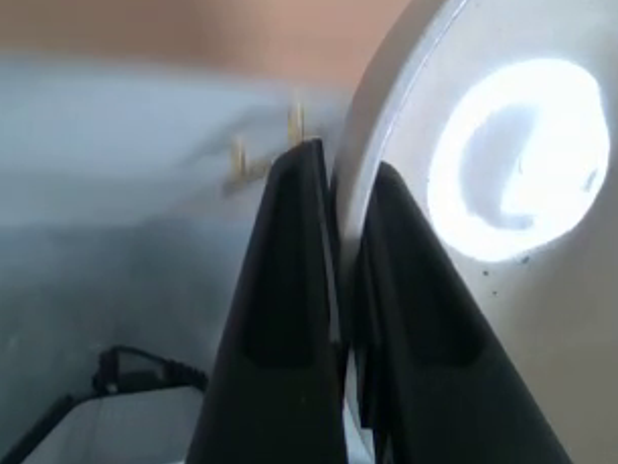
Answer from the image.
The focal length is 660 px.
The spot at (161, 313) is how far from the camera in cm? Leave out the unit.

102.9

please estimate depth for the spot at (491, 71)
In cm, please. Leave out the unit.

15.1

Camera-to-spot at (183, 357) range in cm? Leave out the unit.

104.2

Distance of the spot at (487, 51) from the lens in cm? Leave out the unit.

14.6

